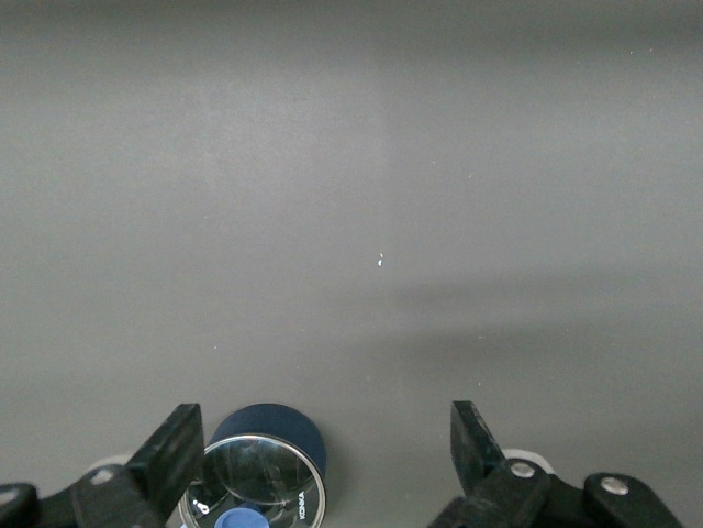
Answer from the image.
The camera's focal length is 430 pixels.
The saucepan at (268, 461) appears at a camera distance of 50 centimetres.
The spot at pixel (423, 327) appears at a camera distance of 55 centimetres.
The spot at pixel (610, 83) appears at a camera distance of 49 centimetres.
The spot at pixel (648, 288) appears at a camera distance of 54 centimetres.
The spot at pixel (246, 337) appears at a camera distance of 55 centimetres.
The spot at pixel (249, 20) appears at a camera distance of 48 centimetres.
